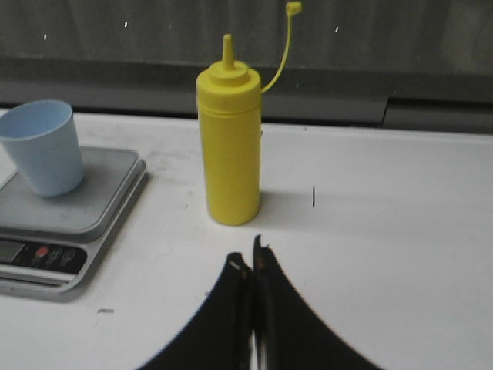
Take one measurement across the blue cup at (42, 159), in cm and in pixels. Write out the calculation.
Physical size ≈ 10.5 cm
Edges: (31, 101), (49, 195)
Size in pixels = √((49 - 31)² + (195 - 101)²) = 96 px
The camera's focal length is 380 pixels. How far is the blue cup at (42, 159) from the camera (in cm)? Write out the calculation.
Distance = focal length × physical size / size in pixels = 380 × 10.5 / 96 = 41.6 cm
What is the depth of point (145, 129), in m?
0.607
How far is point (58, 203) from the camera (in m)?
0.418
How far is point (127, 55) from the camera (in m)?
0.590
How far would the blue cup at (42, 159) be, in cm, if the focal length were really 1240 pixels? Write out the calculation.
Distance = focal length × physical size / size in pixels = 1240 × 10.5 / 96 = 135.6 cm
